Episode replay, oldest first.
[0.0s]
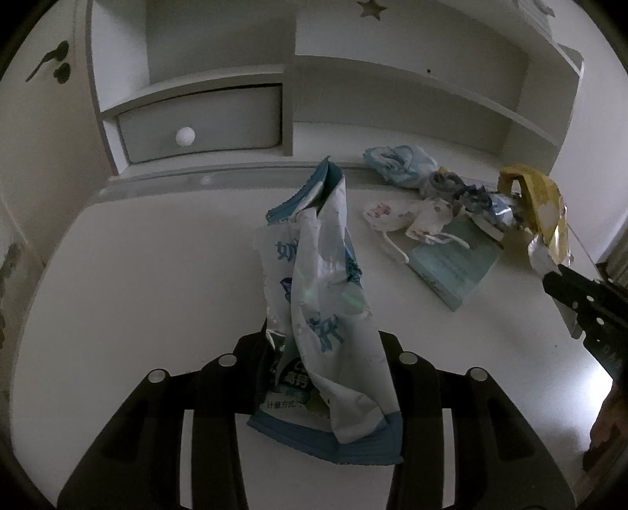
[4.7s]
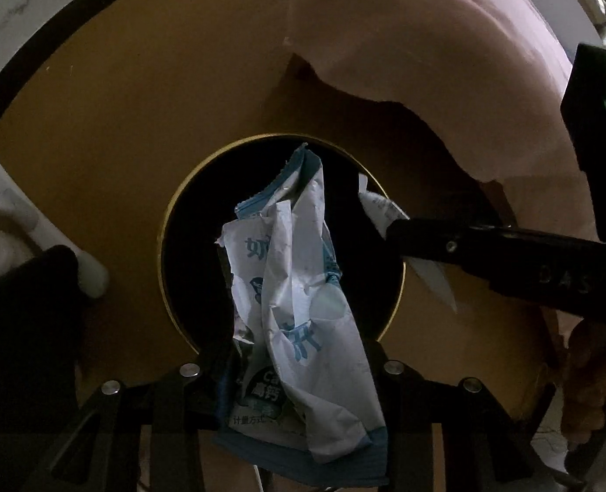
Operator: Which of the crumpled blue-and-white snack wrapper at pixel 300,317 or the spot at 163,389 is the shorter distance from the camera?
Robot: The spot at 163,389 is closest.
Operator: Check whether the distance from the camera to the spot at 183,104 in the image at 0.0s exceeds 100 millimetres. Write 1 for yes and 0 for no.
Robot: 1
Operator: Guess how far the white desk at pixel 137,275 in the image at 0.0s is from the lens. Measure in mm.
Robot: Somewhere near 170 millimetres.
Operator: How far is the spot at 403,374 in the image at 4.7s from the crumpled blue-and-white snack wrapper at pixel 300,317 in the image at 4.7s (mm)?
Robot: approx 37 millimetres
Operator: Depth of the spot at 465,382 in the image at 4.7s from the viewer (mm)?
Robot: 63 millimetres, roughly.
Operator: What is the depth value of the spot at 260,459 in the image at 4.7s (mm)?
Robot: 60 millimetres.
